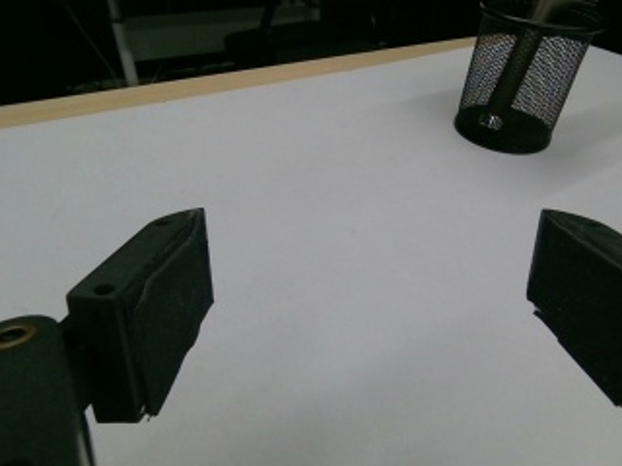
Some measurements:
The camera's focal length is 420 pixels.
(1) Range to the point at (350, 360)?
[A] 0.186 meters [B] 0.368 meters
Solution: A
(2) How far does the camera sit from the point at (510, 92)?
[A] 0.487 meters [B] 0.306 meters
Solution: B
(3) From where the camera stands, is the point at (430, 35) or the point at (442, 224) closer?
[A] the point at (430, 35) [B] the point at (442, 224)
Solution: B
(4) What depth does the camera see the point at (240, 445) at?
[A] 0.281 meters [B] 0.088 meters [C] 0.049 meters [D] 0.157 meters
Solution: D
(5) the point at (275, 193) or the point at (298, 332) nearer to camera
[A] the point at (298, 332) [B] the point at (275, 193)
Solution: A
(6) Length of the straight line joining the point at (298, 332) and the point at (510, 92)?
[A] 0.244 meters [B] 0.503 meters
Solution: A
